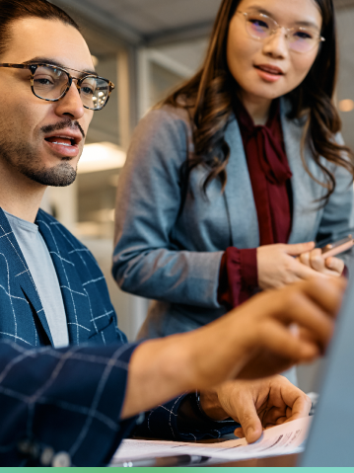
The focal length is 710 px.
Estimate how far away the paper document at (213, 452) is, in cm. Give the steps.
Opposite edges: (112, 459), (306, 434)
Real size ≈ 21.6 cm
Size in pixels = √((306 − 112)² + (459 − 434)²) = 196 px
Depth = focal length × real size / size in pixels = 710 × 21.6 / 196 = 78.2 cm
